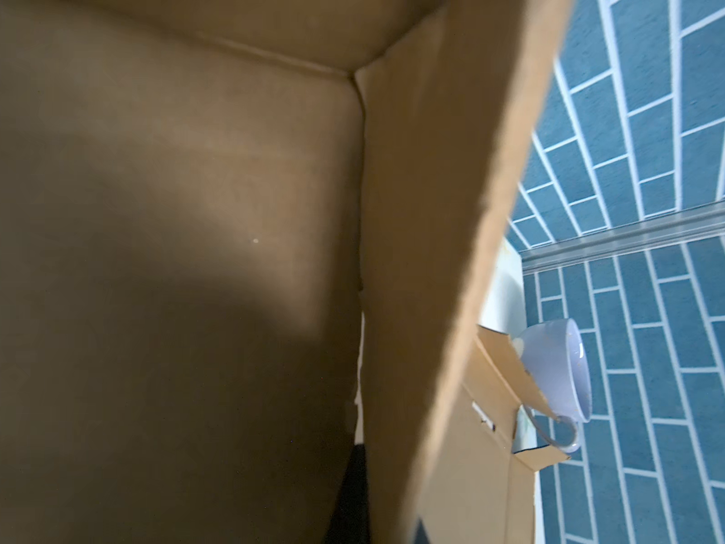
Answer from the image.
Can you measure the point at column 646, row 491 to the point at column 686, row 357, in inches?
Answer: Looks like 7.1 inches.
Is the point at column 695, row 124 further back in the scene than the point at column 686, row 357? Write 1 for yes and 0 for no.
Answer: 0
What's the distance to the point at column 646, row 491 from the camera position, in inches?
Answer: It's about 15.3 inches away.
